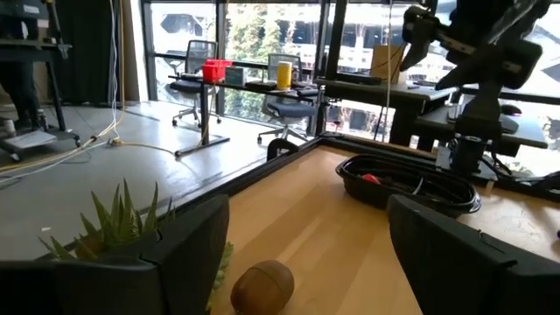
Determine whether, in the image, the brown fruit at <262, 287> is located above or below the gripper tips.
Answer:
below
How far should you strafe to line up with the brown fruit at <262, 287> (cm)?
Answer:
left by 2.9 cm
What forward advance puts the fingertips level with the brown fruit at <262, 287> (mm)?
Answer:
106 mm
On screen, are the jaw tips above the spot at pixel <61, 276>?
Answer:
yes
